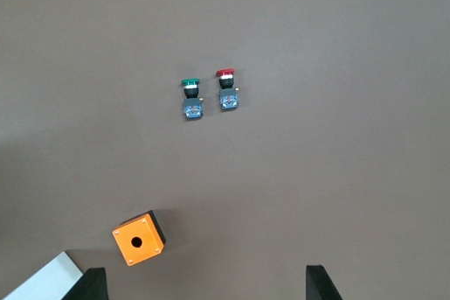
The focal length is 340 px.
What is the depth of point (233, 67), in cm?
69.8
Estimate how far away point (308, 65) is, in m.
0.70
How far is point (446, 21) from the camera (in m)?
0.69
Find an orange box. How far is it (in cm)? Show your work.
Pixel: (138, 237)
Endpoints: (131, 219), (148, 257)
Apparent size = sqrt((148 - 131)^2 + (257 - 219)^2) = 42 px
Real size: about 8.3 cm
Distance from the camera = focal length * real size / apparent size = 340 * 8.3 / 42 = 67.2 cm
